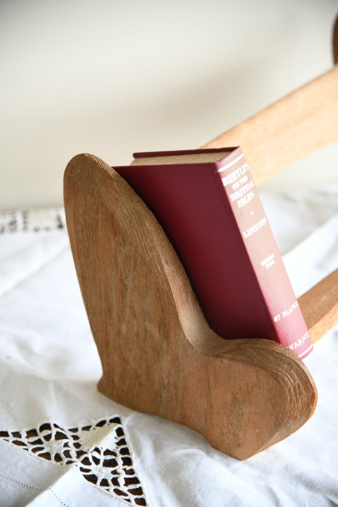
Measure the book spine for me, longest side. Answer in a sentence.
It measures roughly 14.7 cm.
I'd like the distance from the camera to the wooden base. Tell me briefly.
Maybe 53.4 cm.
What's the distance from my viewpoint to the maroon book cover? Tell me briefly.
Close to 49.8 cm.
